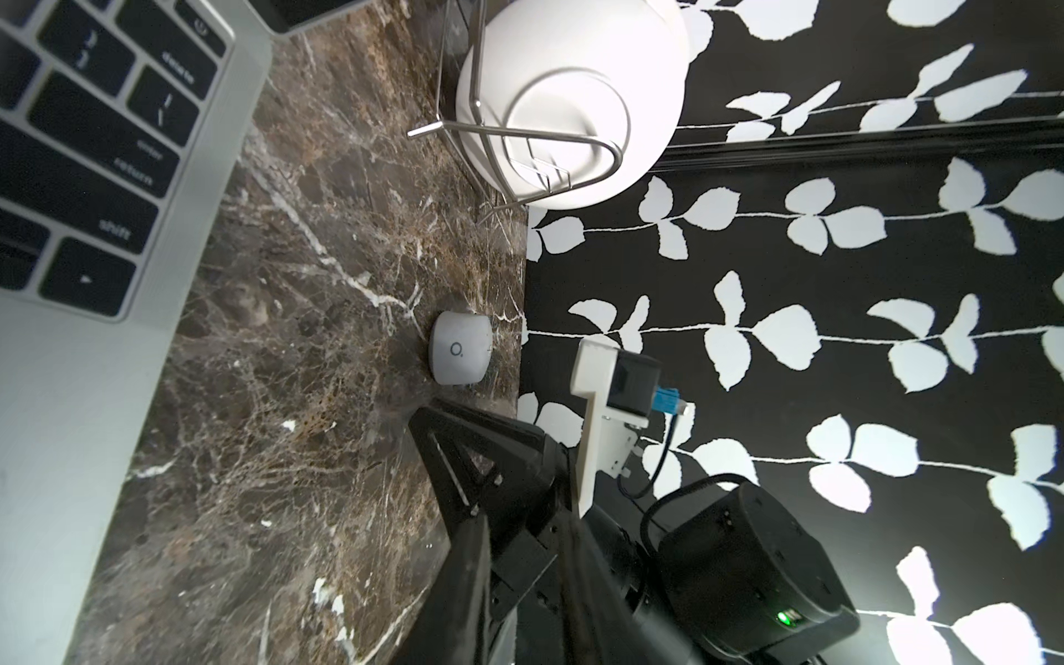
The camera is 14.9 cm above the countertop.
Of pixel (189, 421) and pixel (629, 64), pixel (629, 64) is higher.
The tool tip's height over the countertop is 12.9 cm.
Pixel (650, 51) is 17.7 cm above the countertop.
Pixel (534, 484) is 11.5 cm above the countertop.
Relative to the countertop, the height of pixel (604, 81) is 14.3 cm.
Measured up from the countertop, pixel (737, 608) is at 20.4 cm.
